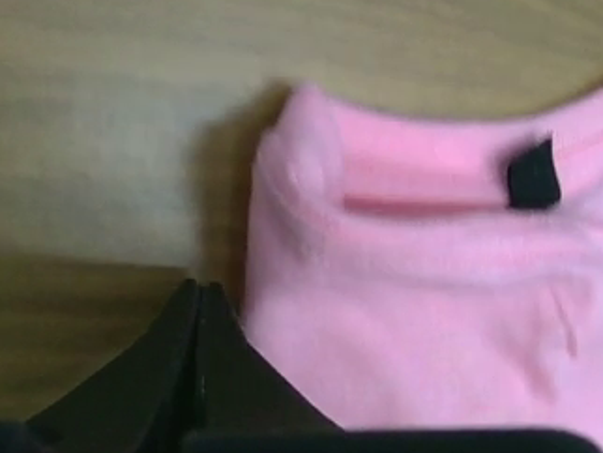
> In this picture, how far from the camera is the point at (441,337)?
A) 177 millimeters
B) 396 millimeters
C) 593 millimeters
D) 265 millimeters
A)
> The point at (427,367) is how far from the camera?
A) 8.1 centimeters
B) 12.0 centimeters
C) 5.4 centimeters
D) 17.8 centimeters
D)
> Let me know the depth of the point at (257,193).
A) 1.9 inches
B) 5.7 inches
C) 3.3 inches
B)
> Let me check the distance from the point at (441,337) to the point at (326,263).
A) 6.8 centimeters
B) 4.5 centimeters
B)
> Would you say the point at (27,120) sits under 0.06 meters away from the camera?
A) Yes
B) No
B)
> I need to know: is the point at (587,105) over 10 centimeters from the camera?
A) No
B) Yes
B)
